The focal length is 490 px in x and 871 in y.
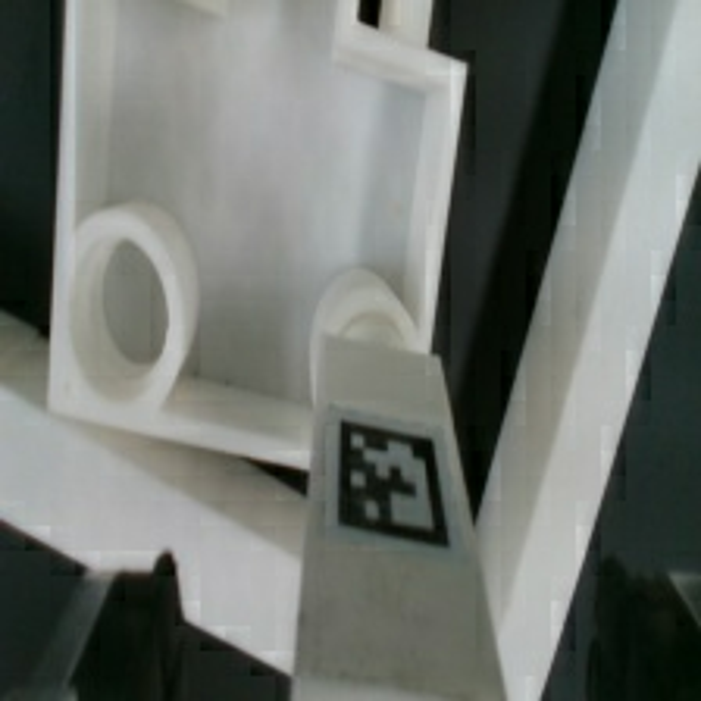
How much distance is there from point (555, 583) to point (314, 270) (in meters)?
0.098

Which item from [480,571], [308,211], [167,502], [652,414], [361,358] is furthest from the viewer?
[652,414]

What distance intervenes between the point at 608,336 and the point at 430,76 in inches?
2.86

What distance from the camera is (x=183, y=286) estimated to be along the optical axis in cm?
14.0

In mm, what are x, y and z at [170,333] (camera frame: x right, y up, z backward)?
(-51, 2, -136)

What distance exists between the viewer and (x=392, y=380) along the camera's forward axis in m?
0.118

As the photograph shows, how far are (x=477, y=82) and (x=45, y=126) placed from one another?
137 mm

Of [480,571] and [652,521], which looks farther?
[652,521]

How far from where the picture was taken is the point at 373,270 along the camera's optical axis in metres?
0.169

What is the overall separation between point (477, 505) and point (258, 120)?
0.365ft

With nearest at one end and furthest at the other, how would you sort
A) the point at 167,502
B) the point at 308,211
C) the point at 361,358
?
the point at 361,358 → the point at 167,502 → the point at 308,211

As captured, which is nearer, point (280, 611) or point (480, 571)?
point (480, 571)

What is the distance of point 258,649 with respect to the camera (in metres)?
0.151

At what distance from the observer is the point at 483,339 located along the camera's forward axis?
0.179 m

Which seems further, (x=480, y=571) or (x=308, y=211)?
(x=308, y=211)

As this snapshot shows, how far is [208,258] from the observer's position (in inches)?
6.32

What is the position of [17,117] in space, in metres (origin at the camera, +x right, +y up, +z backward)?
(-0.102, 0.039, -0.149)

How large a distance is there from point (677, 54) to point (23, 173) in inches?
7.78

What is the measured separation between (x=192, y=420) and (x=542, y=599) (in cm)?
11.6

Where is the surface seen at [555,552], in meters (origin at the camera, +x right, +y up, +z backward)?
(0.065, -0.038, -0.162)

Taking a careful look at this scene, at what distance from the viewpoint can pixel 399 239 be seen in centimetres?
16.9

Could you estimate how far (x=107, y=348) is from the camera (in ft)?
0.497

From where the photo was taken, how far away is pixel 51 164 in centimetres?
15.2
